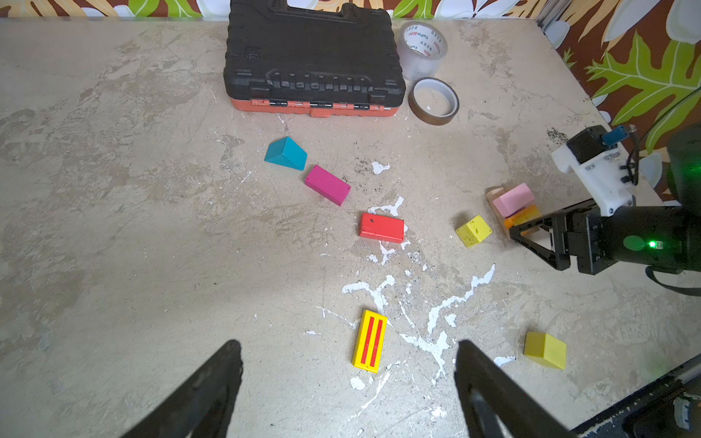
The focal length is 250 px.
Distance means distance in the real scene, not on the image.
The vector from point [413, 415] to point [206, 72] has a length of 54 centimeters.
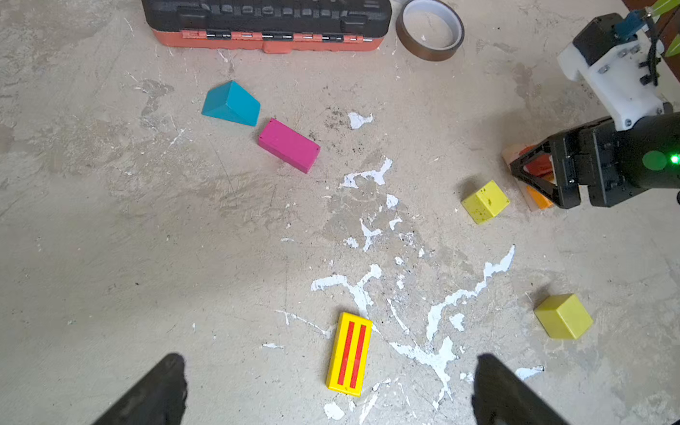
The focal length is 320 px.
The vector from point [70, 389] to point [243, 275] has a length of 15 centimeters.
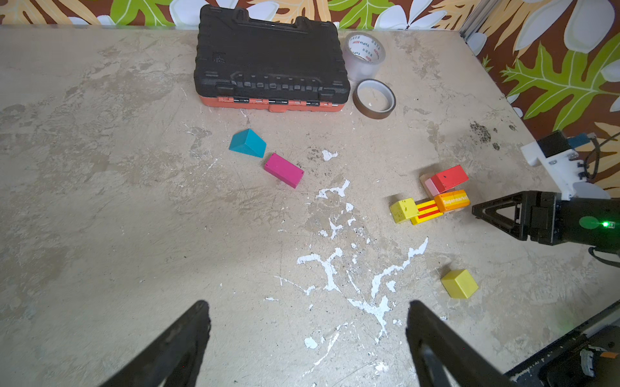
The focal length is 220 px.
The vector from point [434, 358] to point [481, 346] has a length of 36 centimeters.
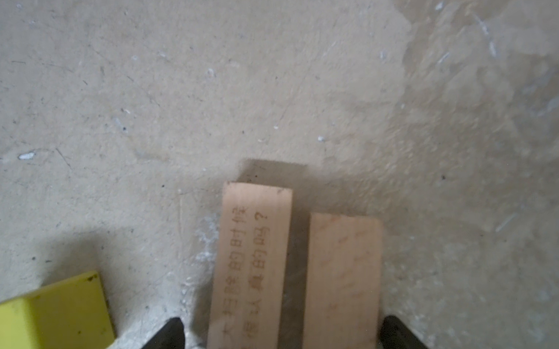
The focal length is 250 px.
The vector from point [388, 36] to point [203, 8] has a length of 8 centimeters.
